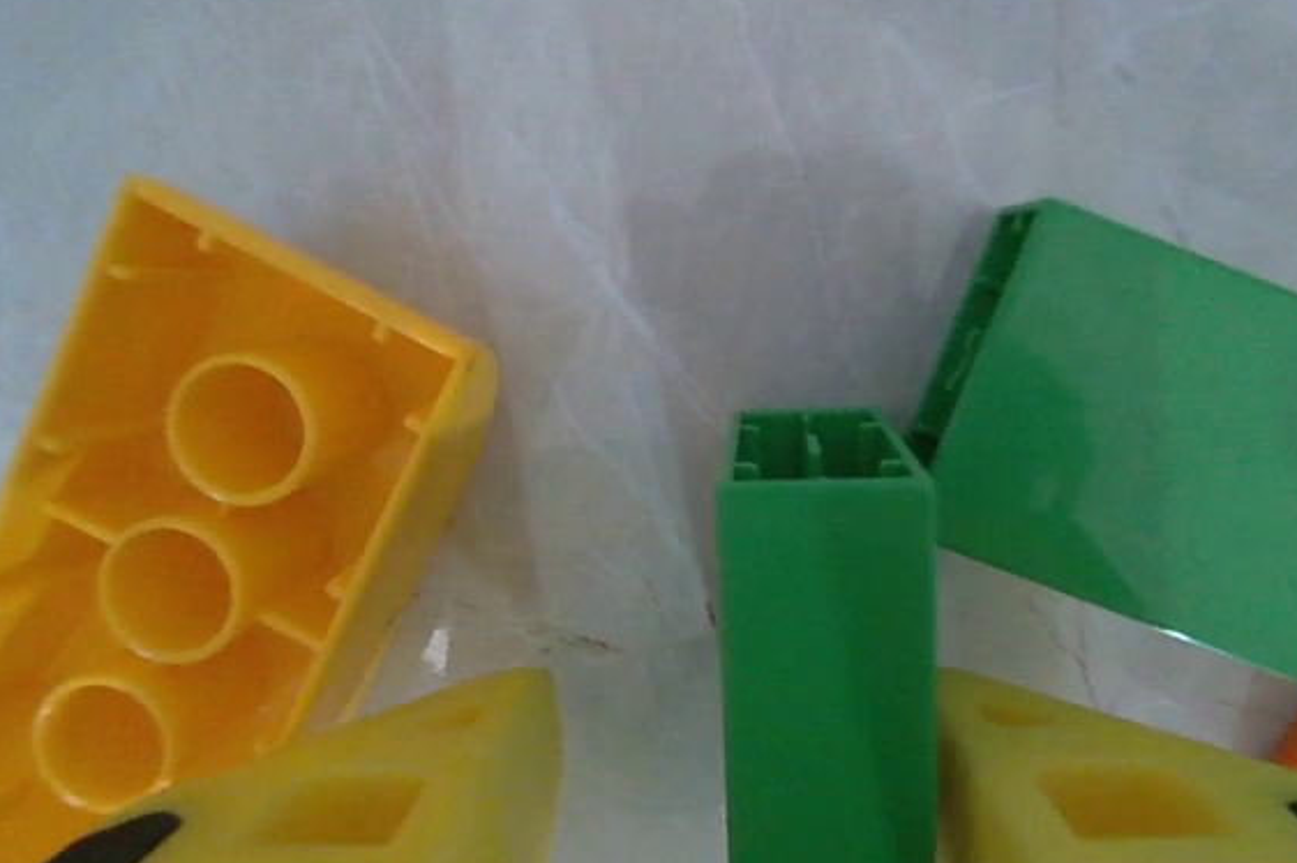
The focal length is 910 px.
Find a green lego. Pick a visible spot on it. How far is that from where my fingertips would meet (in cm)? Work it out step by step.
Where the fingertips would meet: at (728, 717), depth ≈ 9.3 cm
Green lego: at (822, 492), depth ≈ 6.4 cm
Forward = object depth - fingertip depth = 6.4 - 9.3 = -2.9 cm
Right of the fingertips ≈ 0.6 cm
Down from the fingertips ≈ -2.7 cm
Distance = √(forward² + right² + down²) = √((-2.9)² + 0.6² + (-2.7)²) = 4.0 cm
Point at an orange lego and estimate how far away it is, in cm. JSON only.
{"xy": [250, 446], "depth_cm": 7.7}
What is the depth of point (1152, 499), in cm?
7.8
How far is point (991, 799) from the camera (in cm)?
6.6
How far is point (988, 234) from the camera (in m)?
0.090
